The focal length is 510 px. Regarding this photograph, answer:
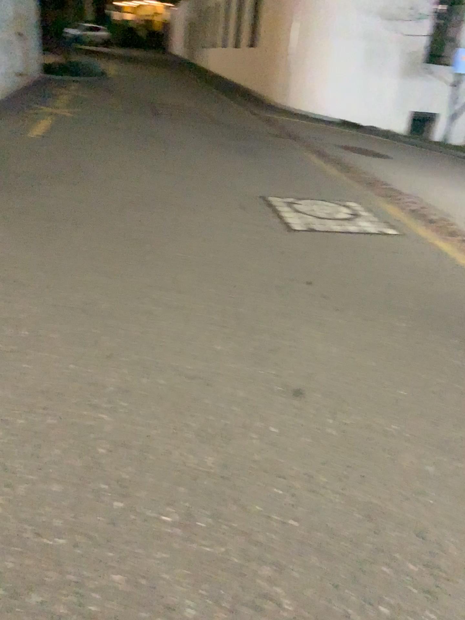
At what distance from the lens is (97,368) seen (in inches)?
91.7

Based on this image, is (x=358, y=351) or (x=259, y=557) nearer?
(x=259, y=557)

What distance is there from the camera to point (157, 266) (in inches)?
136

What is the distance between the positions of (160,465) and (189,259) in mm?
2003

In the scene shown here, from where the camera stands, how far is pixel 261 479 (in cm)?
186

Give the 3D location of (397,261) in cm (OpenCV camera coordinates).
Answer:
(134, -34, 418)

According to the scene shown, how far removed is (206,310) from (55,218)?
172 centimetres

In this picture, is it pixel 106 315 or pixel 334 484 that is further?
pixel 106 315

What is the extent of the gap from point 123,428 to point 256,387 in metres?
0.66

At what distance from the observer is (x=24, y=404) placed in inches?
80.6

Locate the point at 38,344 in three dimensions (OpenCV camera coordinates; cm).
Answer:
(-91, 19, 244)

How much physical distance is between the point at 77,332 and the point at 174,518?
1.22 meters

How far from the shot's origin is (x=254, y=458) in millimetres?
1957

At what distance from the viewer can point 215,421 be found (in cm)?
212

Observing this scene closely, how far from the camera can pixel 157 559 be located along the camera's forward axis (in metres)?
1.52

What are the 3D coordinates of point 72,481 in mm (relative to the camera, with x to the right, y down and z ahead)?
(-533, 600, 1728)

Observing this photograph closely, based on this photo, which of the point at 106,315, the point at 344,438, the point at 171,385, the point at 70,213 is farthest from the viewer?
the point at 70,213

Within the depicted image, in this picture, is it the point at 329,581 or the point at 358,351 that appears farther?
the point at 358,351

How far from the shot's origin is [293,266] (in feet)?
12.4

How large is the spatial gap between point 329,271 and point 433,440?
71.0 inches

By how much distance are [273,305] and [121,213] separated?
181cm

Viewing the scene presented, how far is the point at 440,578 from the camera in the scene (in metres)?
1.59

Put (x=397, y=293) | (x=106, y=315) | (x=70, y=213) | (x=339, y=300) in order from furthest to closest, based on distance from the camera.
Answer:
(x=70, y=213)
(x=397, y=293)
(x=339, y=300)
(x=106, y=315)
